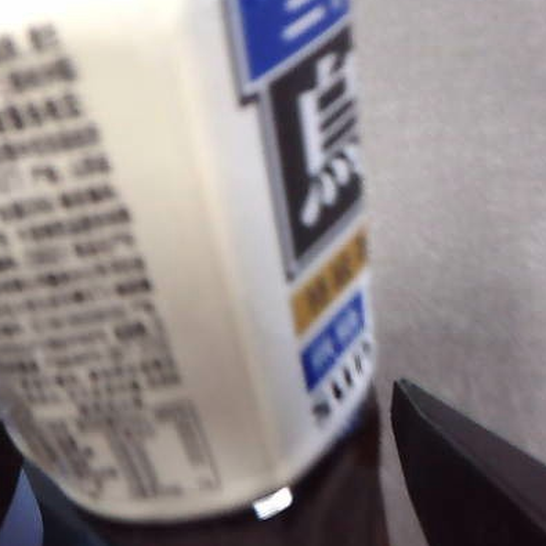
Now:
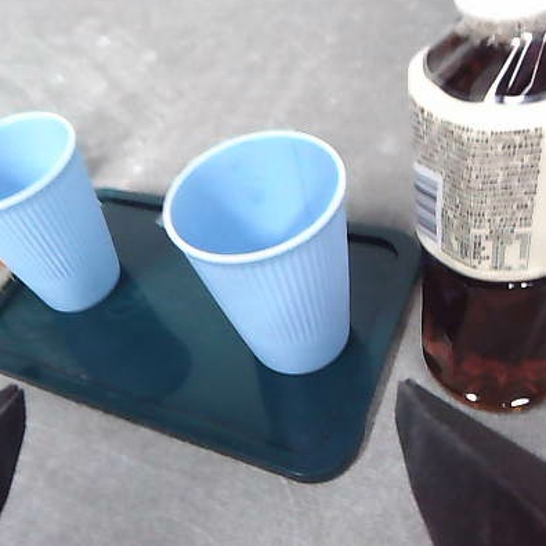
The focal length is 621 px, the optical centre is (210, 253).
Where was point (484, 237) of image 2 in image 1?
[74, 425]
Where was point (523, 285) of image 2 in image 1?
[227, 524]
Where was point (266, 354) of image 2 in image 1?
out of view
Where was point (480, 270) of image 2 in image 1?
[111, 502]
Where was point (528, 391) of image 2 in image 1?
out of view
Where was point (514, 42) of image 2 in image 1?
out of view
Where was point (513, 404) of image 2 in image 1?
out of view
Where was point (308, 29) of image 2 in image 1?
hidden
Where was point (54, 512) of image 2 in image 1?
out of view
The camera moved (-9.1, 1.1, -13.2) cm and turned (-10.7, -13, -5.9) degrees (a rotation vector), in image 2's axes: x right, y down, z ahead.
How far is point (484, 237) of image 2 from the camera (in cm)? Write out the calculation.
Match in image 1: (74, 425)
Lens distortion: small
Without the rotation = (74, 425) rotated by (10.7, 13, 5.9) degrees = (209, 295)
Shift in x = 209 − 484 = -275 px
Pixels from centre = 209 − 210 = -1 px
Depth = (focal length × move right − pixels from centre × move ahead) / shift = (621 × (-9.1) − (-1) × (-13.2)) / (-275) = (-5651.1 − 13.2) / (-275) = -5664.3 / (-275) = 20.6 cm
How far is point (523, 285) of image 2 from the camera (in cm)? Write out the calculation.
Match in image 1: (227, 524)
Lens distortion: small
Without the rotation = (227, 524) rotated by (10.7, 13, 5.9) degrees = (344, 407)
Shift in x = 344 − 523 = -179 px
Pixels from centre = 344 − 210 = 134 px
Depth = (focal length × move right − pixels from centre × move ahead) / shift = (621 × (-9.1) − 134 × (-13.2)) / (-179) = (-5651.1 − (-1768.8)) / (-179) = -3882.3 / (-179) = 21.7 cm
